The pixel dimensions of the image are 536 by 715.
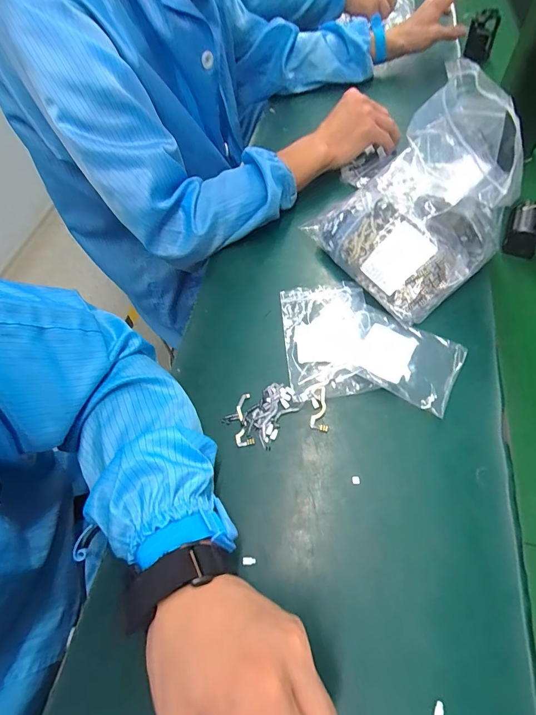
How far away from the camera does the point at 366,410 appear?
0.368 meters

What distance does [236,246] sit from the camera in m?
0.503

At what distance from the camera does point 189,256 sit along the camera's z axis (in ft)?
1.558

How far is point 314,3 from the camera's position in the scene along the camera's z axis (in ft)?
2.351

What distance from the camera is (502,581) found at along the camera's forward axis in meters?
0.283

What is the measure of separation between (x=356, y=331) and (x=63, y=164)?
0.462 metres

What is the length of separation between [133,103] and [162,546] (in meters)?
0.438

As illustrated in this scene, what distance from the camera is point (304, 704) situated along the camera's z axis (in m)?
0.183

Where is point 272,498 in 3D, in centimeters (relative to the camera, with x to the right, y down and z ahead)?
(0.4, 12.7, 33.5)

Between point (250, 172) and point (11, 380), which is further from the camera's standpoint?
point (250, 172)

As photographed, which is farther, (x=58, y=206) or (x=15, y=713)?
(x=58, y=206)

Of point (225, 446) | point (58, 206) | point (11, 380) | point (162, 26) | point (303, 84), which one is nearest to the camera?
point (11, 380)

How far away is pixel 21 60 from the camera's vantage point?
1.295 ft

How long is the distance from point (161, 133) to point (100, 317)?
0.237 metres

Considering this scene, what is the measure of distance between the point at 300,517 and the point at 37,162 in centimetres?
61.2

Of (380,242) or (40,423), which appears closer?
(40,423)

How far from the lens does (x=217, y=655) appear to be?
7.31 inches

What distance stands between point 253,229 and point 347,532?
0.377m

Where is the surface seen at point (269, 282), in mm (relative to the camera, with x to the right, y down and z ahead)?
(2, -94, 466)

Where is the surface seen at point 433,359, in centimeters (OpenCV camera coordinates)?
(17.2, 0.2, 38.5)

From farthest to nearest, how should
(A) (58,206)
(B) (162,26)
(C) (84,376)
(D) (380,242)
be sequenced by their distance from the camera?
(A) (58,206) → (B) (162,26) → (D) (380,242) → (C) (84,376)

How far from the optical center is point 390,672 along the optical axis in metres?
0.269
